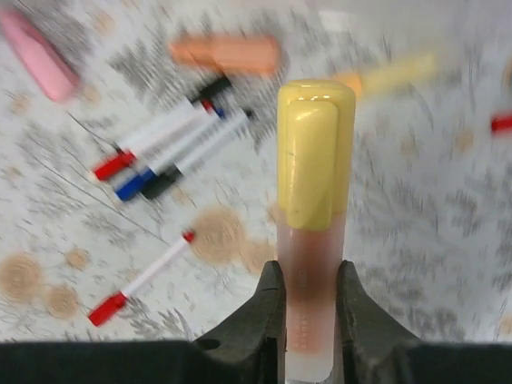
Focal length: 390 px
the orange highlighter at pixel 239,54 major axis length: 84 mm.
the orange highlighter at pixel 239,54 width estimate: 28 mm.
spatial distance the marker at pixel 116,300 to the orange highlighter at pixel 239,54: 210 mm.
